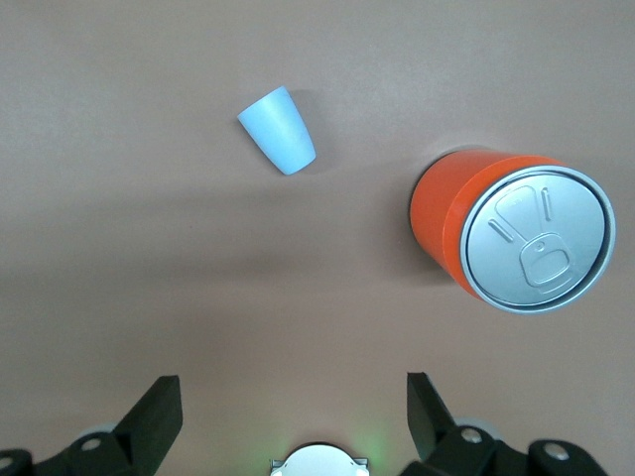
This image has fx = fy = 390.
Measure the gap from the fingertips to the grey pull-tab lid at pixel <539, 235>.
[A] 19.4 centimeters
[B] 34.7 centimeters
B
